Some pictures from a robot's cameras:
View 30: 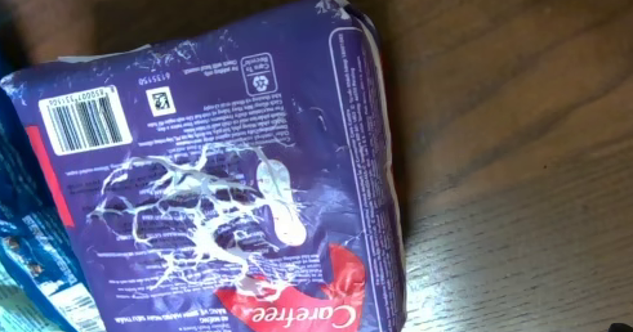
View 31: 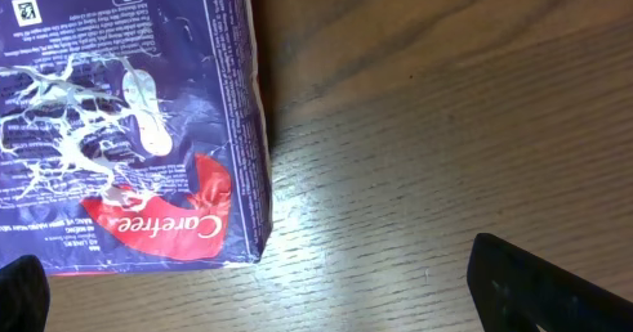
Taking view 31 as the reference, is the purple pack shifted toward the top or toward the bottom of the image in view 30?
toward the bottom
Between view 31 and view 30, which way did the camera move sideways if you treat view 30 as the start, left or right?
right
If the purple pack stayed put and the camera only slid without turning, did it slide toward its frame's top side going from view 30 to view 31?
no
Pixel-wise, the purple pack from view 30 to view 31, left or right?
left
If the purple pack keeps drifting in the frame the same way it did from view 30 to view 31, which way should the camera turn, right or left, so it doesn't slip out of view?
left
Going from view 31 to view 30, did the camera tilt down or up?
up
